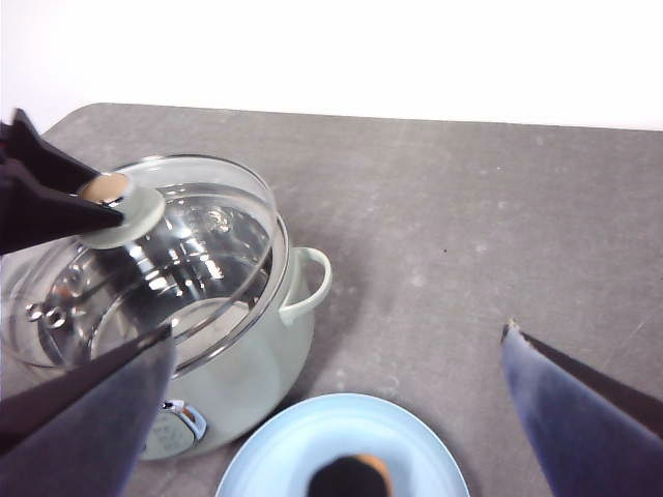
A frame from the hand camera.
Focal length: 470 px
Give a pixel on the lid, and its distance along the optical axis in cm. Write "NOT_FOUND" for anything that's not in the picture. [208, 238], 49 cm
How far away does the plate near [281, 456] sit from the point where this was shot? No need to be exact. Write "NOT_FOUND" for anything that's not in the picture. around 40 cm
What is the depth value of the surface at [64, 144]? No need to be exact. around 85 cm
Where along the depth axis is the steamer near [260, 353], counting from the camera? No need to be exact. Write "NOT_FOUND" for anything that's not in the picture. around 37 cm
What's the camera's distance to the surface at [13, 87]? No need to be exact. around 101 cm
